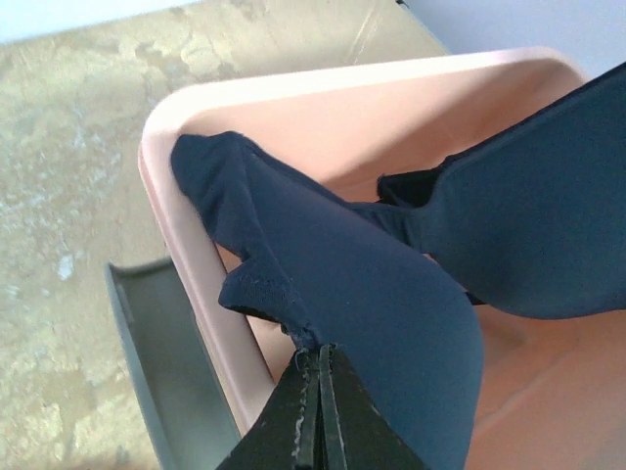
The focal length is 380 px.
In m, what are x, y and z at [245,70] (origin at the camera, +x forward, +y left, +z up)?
(0.361, 0.066, 0.158)

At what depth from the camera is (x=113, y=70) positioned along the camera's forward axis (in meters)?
0.314

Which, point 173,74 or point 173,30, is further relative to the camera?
point 173,30

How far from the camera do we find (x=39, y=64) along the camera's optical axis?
0.294 meters

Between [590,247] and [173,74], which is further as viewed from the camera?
[173,74]

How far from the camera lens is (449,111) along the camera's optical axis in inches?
9.88

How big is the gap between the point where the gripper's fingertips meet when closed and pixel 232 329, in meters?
0.032

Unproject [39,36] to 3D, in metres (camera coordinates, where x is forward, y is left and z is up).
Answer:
(0.305, 0.222, 0.161)

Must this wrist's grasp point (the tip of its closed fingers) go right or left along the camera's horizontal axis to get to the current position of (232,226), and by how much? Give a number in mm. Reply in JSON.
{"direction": "left", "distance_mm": 26}

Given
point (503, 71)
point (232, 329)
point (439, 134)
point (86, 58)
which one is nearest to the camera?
point (232, 329)

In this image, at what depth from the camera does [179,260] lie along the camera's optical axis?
118mm

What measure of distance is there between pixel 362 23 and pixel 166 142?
0.404 m

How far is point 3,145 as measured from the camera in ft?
0.851

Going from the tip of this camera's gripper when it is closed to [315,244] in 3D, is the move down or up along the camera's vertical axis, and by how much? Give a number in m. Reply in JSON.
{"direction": "up", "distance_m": 0.031}

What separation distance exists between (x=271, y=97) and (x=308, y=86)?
20mm

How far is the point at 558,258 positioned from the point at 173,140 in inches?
7.68

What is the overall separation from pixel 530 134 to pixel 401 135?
0.080 meters

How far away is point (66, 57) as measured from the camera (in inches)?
11.99

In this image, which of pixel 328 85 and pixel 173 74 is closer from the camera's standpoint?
pixel 328 85

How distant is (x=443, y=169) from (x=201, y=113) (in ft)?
0.446

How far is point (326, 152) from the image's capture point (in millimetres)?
221

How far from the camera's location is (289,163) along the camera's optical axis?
209 millimetres

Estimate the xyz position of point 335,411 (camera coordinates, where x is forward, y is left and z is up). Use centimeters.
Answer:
(6.4, -0.3, -3.0)

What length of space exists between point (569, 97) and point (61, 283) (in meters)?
0.302

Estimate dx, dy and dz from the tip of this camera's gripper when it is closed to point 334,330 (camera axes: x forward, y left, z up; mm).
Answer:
(25, -5, 4)

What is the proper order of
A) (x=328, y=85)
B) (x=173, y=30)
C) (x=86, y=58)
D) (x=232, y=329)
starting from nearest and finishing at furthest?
(x=232, y=329)
(x=328, y=85)
(x=86, y=58)
(x=173, y=30)

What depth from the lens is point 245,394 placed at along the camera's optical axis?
0.107m
